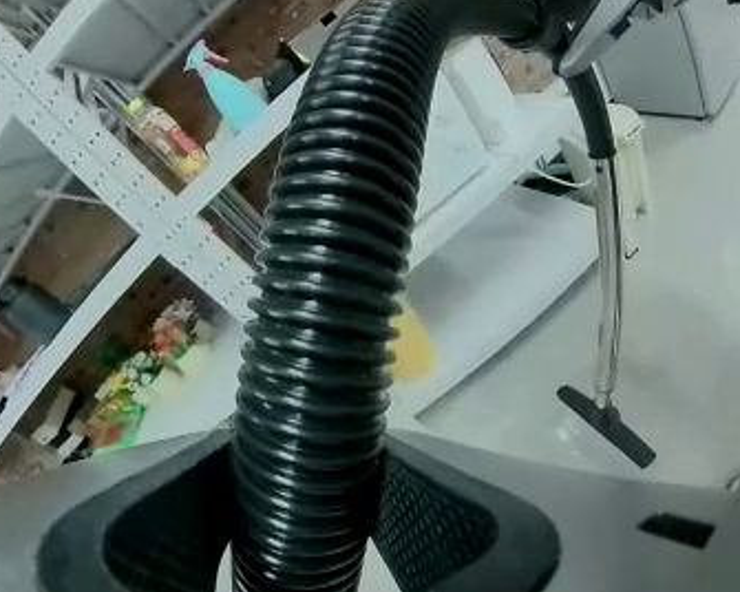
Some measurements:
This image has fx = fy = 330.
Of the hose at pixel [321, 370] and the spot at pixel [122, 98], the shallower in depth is the hose at pixel [321, 370].
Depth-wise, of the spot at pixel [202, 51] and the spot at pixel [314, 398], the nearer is the spot at pixel [314, 398].
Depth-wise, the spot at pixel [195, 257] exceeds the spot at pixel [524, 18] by seventeen inches.
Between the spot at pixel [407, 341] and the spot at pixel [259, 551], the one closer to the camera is the spot at pixel [259, 551].
